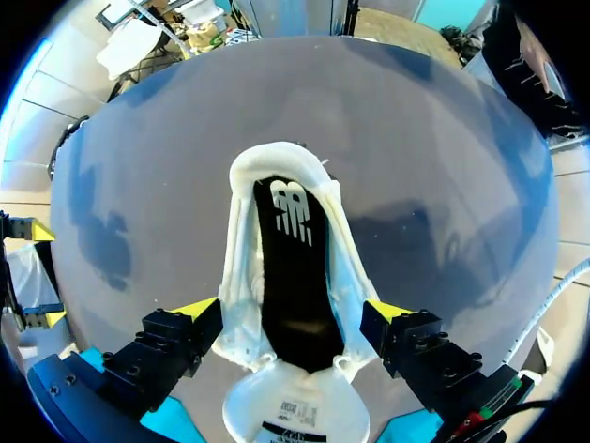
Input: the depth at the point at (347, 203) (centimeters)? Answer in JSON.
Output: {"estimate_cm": 20}
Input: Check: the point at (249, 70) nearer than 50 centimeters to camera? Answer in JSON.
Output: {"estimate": true}
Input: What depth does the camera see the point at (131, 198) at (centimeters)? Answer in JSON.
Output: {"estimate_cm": 22}
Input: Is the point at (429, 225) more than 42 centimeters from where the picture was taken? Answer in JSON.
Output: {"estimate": false}
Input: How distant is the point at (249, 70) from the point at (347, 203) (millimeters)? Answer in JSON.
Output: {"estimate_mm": 224}
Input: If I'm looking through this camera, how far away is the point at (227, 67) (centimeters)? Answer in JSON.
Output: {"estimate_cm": 21}
